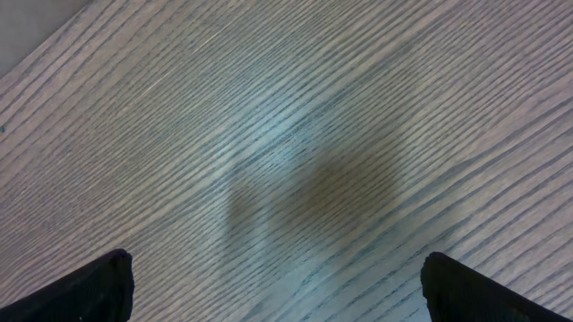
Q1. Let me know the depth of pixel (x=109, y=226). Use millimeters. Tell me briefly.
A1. Roughly 214 mm.

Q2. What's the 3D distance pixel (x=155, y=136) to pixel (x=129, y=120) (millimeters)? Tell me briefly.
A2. My estimate is 24 mm.

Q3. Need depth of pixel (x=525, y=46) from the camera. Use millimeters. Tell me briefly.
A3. I'd say 182 mm.

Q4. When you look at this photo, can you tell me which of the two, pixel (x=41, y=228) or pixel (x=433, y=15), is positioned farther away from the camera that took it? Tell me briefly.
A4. Pixel (x=41, y=228), I'd say.

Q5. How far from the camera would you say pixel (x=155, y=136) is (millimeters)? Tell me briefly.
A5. 209 mm from the camera.

